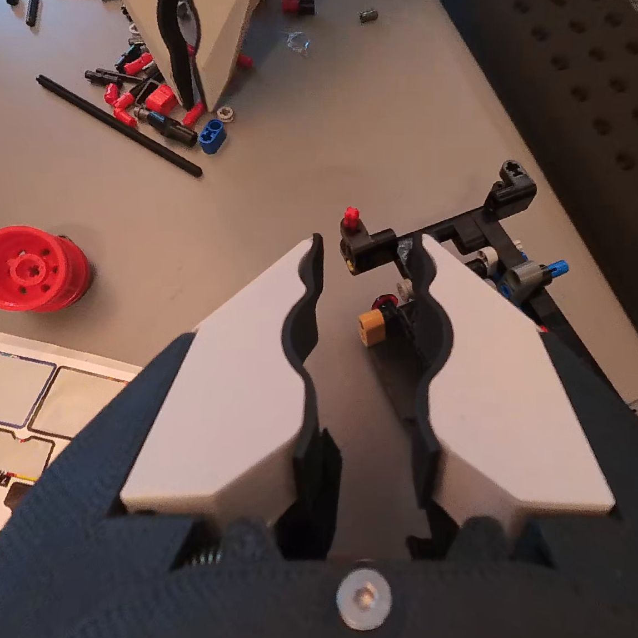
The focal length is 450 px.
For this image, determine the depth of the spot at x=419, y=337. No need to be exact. The camera is 0.11 meters from the spot at x=419, y=337.
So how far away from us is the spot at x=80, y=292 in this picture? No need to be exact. Depth: 0.19 meters.
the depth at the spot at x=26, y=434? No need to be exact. Depth: 0.18 meters.
